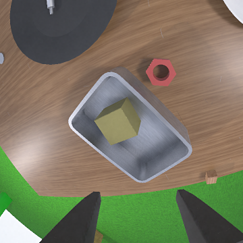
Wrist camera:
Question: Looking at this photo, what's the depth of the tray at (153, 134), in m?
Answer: 0.232 meters

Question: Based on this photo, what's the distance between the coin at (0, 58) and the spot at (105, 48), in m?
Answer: 0.225 meters

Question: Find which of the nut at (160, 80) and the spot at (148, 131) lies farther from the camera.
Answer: The spot at (148, 131)

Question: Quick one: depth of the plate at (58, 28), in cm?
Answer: 18.6 centimeters

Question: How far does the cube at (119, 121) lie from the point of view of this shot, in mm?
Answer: 188 millimeters

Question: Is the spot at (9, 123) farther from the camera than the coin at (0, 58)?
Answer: Yes

